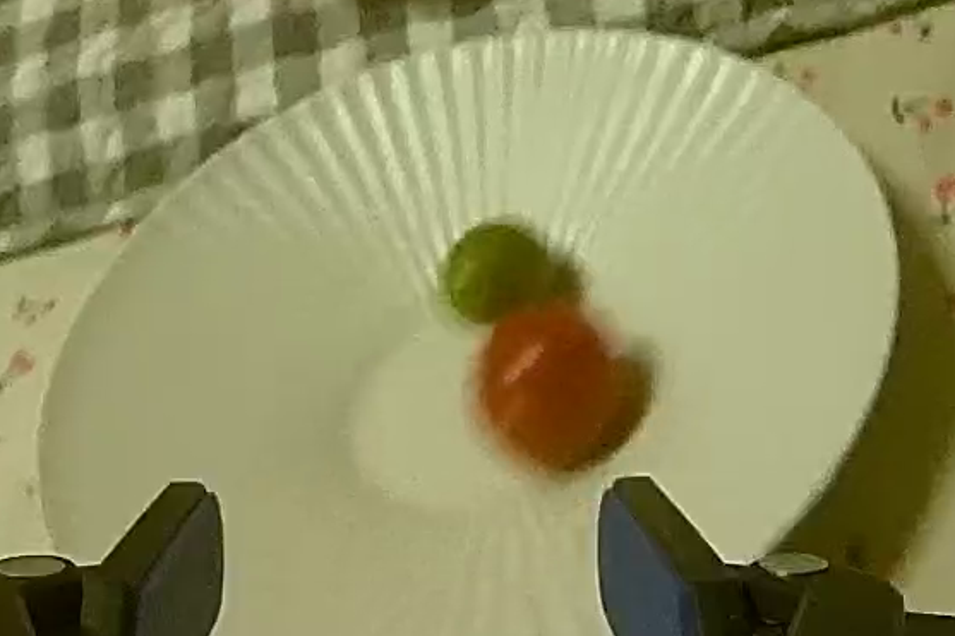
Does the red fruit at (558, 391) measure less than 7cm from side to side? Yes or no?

Yes

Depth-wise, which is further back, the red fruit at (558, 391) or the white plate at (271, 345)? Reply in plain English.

From the camera's viewpoint, the farther of the red fruit at (558, 391) and the white plate at (271, 345) is the white plate.

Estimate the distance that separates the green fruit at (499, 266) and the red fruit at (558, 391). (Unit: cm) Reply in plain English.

The straight-line distance between the green fruit at (499, 266) and the red fruit at (558, 391) is 4.6cm.

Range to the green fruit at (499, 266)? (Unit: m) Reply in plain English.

The range from the camera to the green fruit at (499, 266) is 0.320m.

